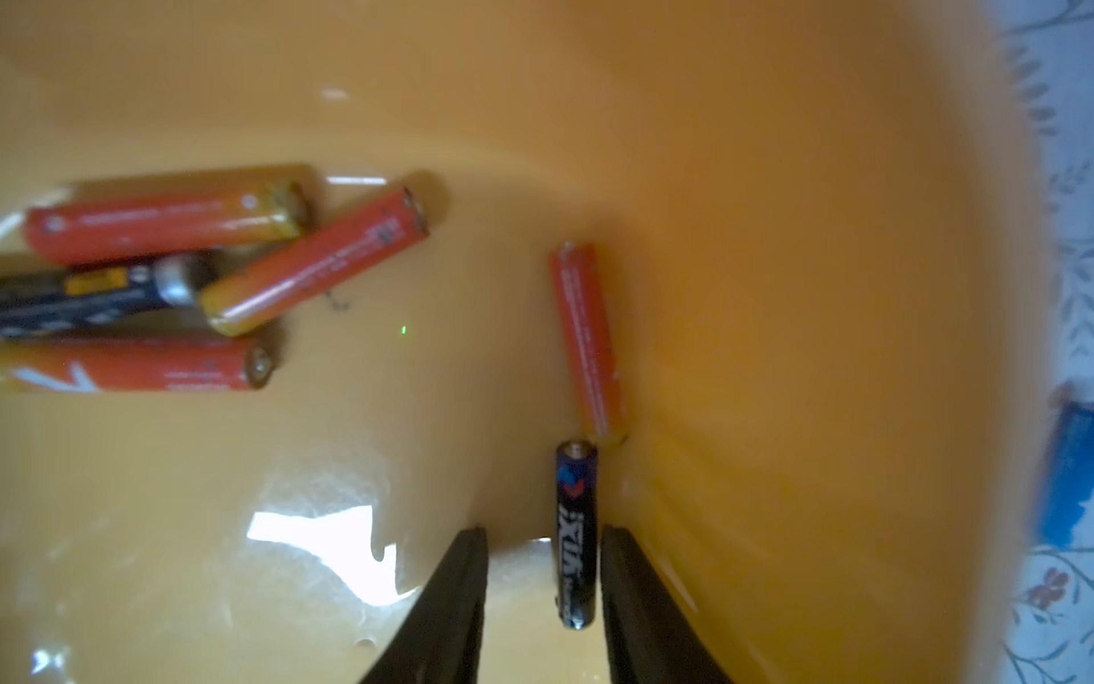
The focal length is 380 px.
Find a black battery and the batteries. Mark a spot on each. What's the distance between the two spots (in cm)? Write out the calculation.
Black battery: pixel (576, 534), depth ≈ 8.9 cm
Batteries: pixel (314, 263), depth ≈ 7.4 cm
Difference in the image plane ≈ 7.6 cm
Depth difference = 8.9 − 7.4 = 1.5 cm
Distance = √(difference in the image plane² + depth difference²) = √(7.6² + 1.5²) = 7.7 cm
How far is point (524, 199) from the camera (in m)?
0.086
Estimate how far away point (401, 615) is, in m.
0.100
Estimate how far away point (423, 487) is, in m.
0.095
